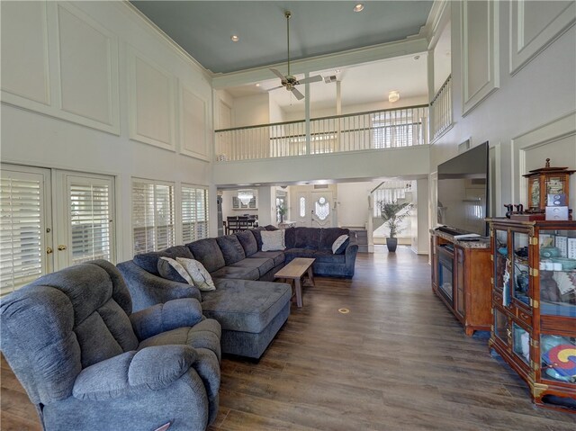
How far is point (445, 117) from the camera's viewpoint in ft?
14.5

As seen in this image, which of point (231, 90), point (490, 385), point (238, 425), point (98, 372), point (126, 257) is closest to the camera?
point (98, 372)

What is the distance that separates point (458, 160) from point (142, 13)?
574 centimetres

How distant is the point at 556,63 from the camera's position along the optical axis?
187 cm

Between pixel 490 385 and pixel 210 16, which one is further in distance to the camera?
pixel 210 16

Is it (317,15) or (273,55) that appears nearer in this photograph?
(317,15)

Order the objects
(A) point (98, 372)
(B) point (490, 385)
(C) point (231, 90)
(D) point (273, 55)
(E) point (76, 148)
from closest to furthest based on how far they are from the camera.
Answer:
1. (A) point (98, 372)
2. (B) point (490, 385)
3. (E) point (76, 148)
4. (D) point (273, 55)
5. (C) point (231, 90)

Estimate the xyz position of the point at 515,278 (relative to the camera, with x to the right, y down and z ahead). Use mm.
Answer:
(1917, 532, 2096)

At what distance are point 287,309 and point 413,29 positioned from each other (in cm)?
587

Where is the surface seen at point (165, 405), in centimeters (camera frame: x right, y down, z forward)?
(-65, 100, 131)

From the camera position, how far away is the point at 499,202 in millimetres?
2697

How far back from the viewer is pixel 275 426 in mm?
1638

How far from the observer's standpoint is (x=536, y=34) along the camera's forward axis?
2.03 meters

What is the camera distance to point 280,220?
10266 mm

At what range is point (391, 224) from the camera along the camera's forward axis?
7914 mm

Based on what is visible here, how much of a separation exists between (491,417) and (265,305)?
1840 mm

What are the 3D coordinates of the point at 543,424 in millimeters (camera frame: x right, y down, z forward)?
(1667, 1364, 1623)

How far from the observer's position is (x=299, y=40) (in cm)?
527

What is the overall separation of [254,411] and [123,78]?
16.7ft

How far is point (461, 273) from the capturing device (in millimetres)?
2852

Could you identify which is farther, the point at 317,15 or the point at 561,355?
the point at 317,15

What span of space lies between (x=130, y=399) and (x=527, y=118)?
11.8 feet

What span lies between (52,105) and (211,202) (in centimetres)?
383
